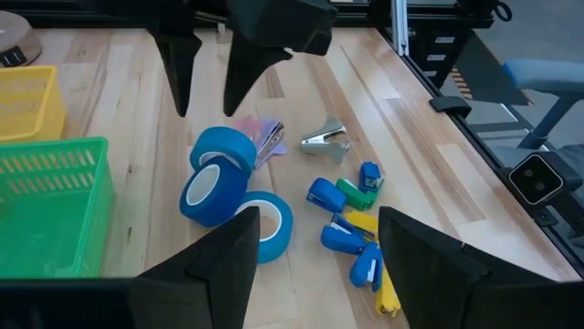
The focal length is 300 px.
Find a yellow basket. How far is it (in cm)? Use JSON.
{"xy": [31, 101], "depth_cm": 32.9}
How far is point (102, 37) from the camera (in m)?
0.47
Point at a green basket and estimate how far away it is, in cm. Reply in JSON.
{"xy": [56, 177], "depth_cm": 27.3}
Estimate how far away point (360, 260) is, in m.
0.26
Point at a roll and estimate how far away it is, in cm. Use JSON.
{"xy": [276, 219], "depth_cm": 27.1}
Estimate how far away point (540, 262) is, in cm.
28.8
